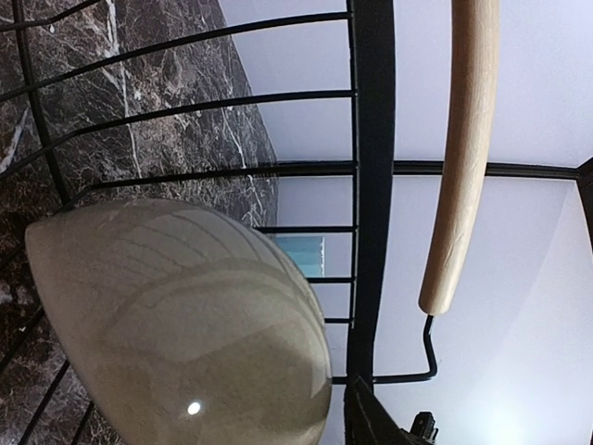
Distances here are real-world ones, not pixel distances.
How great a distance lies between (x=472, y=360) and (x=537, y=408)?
0.272m

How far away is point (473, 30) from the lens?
0.081m

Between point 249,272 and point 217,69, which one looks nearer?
point 249,272

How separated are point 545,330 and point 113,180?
0.958 metres

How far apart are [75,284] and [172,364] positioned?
0.033 metres

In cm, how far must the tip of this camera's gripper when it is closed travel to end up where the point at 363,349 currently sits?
6.5

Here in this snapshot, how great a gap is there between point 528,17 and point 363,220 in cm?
50.3

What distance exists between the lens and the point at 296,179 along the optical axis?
0.849 m

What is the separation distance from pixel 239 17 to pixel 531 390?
3.380 feet

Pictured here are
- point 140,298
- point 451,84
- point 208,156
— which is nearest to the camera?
point 140,298

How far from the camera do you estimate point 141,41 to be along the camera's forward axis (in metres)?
0.191

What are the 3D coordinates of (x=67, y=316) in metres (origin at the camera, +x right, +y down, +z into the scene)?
(-0.054, 0.023, 0.063)

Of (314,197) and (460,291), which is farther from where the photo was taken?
(314,197)

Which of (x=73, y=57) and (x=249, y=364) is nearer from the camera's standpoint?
(x=249, y=364)

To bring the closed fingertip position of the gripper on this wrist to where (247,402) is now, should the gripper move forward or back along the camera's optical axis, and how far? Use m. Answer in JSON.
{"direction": "back", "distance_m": 0.019}

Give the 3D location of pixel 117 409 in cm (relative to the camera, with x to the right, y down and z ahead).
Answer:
(-3.9, 4.2, 5.6)

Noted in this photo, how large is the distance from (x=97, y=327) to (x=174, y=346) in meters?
0.020

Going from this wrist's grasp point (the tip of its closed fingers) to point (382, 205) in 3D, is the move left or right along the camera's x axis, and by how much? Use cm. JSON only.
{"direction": "right", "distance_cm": 3.2}

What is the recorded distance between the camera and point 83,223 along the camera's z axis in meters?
0.083

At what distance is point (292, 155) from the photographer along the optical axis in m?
0.795

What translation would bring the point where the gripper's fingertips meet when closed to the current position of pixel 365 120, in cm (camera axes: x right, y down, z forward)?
(2.3, -8.8, 0.7)

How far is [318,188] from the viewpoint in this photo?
0.832 metres

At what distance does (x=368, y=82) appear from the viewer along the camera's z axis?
0.304ft

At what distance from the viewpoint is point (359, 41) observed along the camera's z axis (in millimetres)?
85

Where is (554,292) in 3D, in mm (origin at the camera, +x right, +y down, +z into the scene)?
(728, 189, 644)

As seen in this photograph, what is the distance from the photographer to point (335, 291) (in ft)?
2.424

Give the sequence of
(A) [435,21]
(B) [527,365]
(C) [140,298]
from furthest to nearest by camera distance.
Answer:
(B) [527,365] > (A) [435,21] > (C) [140,298]
